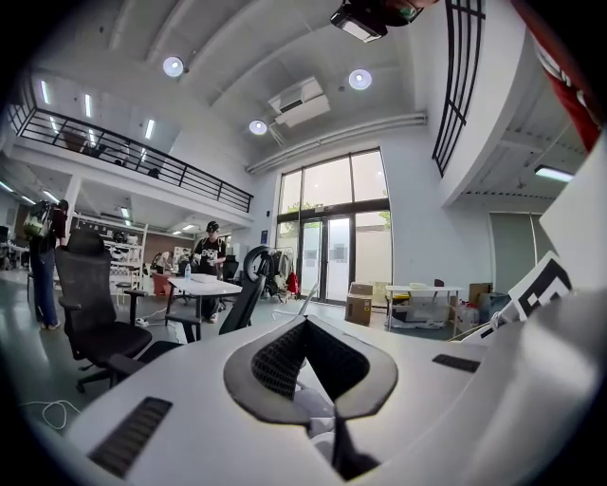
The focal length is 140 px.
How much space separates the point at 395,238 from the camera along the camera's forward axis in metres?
3.018

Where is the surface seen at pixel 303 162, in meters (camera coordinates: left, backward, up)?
(0.016, -4.612, 2.883)

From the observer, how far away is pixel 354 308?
2740 mm

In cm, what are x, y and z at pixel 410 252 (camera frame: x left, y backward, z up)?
(-242.2, -282.2, -17.8)

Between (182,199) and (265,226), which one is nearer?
(182,199)

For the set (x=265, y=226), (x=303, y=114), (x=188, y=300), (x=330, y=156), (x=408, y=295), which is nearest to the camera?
(x=408, y=295)

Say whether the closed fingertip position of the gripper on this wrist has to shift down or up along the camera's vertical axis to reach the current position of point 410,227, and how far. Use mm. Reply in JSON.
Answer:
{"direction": "up", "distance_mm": 466}

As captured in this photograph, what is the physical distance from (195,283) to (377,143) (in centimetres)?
525.1

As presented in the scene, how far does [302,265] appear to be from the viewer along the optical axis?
14.567 ft

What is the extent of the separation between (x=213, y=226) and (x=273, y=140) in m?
4.827

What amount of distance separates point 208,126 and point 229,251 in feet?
15.558

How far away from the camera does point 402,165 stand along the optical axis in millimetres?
3008

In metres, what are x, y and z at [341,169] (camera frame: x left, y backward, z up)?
(-1.211, -4.140, 2.392)

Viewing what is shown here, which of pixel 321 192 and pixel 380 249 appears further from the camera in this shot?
pixel 321 192

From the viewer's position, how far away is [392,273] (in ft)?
10.237

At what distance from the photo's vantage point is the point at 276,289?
4.288 meters

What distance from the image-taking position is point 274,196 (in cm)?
493.0

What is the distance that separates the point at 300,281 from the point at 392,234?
2.918m

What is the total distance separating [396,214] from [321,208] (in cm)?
210.2

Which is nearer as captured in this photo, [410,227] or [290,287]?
[410,227]

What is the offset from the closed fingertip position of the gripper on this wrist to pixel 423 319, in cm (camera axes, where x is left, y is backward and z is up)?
(-240.6, -208.7, -144.3)

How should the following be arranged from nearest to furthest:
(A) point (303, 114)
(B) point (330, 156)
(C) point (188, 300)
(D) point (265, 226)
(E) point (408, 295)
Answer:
(E) point (408, 295), (C) point (188, 300), (A) point (303, 114), (B) point (330, 156), (D) point (265, 226)

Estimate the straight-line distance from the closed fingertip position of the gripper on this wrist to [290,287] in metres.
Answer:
4.169

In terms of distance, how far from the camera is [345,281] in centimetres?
376.0

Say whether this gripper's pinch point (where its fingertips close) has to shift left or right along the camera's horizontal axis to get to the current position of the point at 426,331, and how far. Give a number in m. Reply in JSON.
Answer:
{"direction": "right", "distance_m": 2.235}

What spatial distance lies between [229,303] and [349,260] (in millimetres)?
3308

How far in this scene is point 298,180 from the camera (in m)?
4.889
